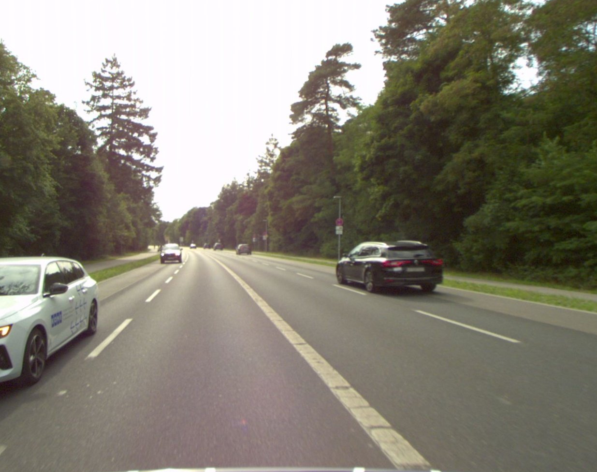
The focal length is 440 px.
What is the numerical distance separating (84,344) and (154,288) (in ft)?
30.3

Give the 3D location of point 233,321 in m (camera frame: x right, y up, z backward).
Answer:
(-1.44, -1.80, -9.11)

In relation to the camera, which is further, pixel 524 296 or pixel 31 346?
pixel 524 296

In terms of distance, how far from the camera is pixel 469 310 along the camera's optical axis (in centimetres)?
1084

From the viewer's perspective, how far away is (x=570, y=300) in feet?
44.0

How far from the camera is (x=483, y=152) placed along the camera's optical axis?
22.7 meters

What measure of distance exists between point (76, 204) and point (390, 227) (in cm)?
2558

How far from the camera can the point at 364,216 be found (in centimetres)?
3706

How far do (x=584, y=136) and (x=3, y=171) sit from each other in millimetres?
24191

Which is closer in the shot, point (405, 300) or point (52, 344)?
point (52, 344)

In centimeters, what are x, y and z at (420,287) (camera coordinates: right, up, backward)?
(262, -119, -1084)

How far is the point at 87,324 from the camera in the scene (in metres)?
6.67

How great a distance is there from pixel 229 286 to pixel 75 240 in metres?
27.9

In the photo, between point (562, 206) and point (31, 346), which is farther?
point (562, 206)

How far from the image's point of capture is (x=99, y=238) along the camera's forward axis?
4111 centimetres

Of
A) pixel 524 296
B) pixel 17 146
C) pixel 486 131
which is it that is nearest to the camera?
pixel 524 296

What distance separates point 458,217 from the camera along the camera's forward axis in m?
29.8

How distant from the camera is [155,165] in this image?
60.8 metres

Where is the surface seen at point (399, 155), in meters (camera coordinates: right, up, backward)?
(5.29, 4.49, -26.67)

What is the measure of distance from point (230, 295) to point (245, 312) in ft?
11.1

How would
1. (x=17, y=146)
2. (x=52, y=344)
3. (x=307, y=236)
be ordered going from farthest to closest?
(x=307, y=236) > (x=17, y=146) > (x=52, y=344)

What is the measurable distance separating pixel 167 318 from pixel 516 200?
54.3 ft

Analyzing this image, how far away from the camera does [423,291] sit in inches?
422
